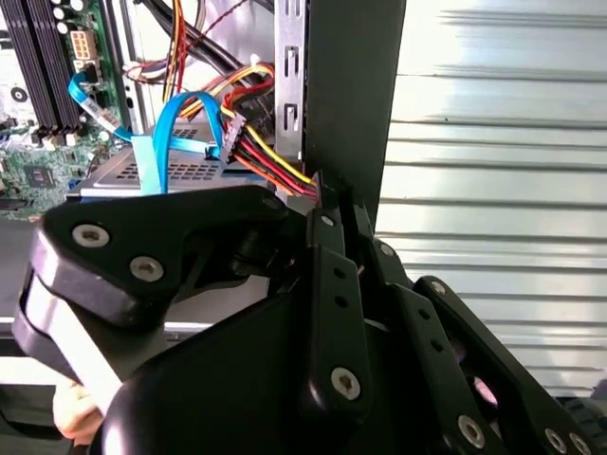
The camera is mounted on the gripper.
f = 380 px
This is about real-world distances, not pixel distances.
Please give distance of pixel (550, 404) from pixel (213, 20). 0.308 meters
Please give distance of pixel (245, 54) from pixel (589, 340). 0.525 meters
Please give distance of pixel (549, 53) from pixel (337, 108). 0.252 meters
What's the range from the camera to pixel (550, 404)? 0.086 meters
